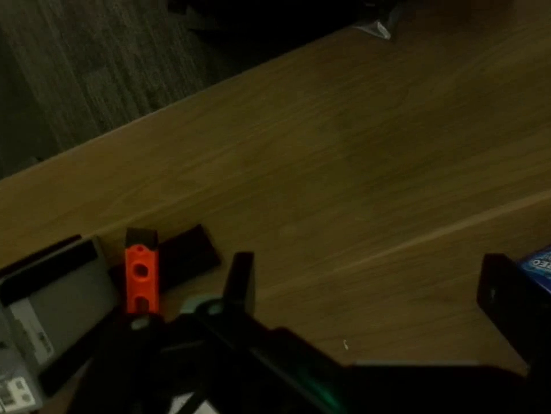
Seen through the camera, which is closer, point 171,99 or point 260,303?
point 260,303

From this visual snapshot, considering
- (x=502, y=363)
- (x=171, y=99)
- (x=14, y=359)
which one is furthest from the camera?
(x=171, y=99)

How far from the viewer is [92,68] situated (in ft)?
4.350

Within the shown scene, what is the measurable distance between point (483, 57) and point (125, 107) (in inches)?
43.02

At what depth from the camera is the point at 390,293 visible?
0.594m

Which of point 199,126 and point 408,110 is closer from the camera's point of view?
point 408,110

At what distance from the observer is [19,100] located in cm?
138.8

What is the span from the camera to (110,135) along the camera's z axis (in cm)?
59.9

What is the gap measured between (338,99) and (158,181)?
0.274 m

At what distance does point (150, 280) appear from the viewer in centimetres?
59.4

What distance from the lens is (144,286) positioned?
1.957ft

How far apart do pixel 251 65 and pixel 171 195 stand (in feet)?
2.469

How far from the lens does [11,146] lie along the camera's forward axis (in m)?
1.415

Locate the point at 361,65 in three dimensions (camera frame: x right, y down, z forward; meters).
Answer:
(0.108, -0.178, 0.529)

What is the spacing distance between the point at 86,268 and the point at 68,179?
5.39 inches

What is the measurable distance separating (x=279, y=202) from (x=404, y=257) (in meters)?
0.191

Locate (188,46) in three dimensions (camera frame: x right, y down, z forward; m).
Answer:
(-0.257, -0.476, 1.261)

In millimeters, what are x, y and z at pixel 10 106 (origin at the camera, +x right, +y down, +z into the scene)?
(-858, -327, 1398)

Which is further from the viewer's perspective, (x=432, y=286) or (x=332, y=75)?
(x=432, y=286)

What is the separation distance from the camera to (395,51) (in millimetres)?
521

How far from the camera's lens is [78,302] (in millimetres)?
544

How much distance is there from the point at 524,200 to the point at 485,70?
17.6 centimetres

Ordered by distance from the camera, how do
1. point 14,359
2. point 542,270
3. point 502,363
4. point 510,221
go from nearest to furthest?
1. point 14,359
2. point 542,270
3. point 510,221
4. point 502,363
